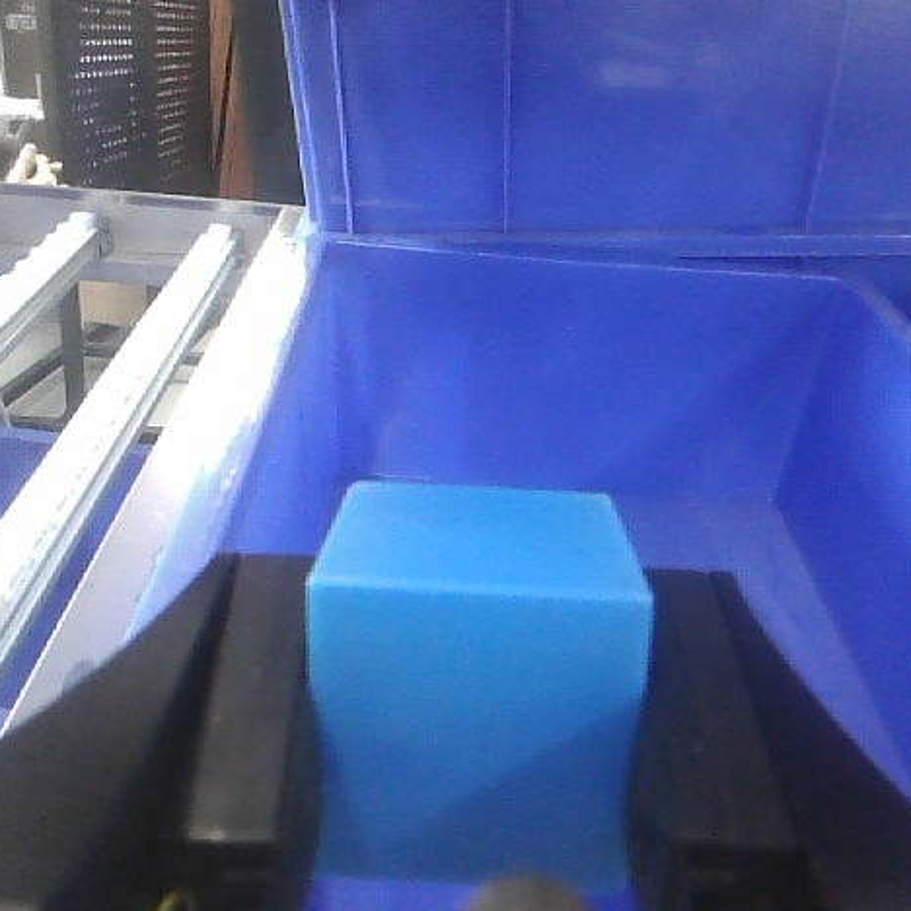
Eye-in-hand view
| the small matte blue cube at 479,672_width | 3.3 centimeters. |
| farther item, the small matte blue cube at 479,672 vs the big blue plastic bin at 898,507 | The big blue plastic bin. |
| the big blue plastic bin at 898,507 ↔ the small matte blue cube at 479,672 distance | 47.8 centimeters. |
